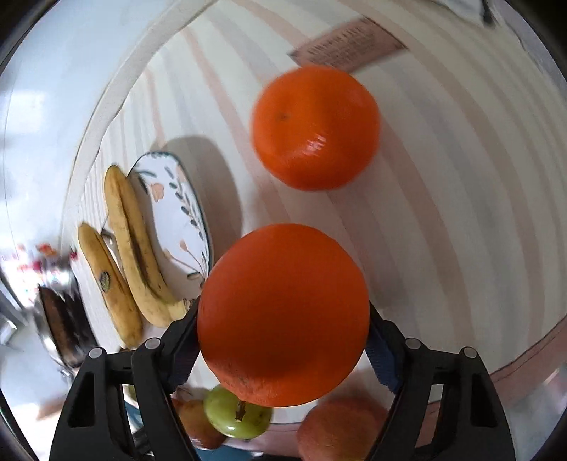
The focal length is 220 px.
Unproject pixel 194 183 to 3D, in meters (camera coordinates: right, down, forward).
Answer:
(-0.071, -0.047, 0.165)

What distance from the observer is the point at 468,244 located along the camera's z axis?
0.09m

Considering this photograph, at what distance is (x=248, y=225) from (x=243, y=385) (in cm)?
10.0

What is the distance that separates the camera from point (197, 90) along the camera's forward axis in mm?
158

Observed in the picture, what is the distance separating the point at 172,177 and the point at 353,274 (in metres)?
0.15

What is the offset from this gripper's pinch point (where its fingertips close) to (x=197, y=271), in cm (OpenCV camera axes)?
(-6.6, -1.3, 3.0)

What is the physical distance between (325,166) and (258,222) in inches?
2.75

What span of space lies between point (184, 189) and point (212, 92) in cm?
9.0

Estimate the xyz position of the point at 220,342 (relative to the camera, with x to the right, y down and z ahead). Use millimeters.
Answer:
(-23, 37, 74)

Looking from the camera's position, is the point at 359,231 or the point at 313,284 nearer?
the point at 313,284

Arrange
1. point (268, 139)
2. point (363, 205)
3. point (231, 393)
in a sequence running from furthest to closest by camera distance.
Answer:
point (231, 393) > point (363, 205) > point (268, 139)

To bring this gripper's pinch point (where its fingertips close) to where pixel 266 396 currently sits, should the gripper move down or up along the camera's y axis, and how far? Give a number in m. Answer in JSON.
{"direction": "down", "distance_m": 0.023}

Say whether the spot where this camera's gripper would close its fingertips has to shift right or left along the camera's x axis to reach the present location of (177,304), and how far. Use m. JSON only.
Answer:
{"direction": "left", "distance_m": 0.073}

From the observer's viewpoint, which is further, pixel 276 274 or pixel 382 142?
pixel 382 142

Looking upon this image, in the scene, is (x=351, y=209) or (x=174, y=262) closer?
(x=351, y=209)

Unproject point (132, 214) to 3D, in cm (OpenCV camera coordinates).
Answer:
(-13.5, -2.4, 16.4)

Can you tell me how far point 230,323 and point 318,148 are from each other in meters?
0.07

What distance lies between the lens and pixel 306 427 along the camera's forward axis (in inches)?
4.22

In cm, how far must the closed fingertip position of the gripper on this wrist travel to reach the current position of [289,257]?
5.9

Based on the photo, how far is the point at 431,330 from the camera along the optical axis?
10.0 cm

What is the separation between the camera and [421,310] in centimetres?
10.2

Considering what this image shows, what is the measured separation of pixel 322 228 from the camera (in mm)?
124

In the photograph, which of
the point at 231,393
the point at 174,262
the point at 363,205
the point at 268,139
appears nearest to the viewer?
the point at 268,139

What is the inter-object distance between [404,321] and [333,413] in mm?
74

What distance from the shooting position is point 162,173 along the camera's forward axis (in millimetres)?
160

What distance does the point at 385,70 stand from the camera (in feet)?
0.31

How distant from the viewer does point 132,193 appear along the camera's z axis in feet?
0.55
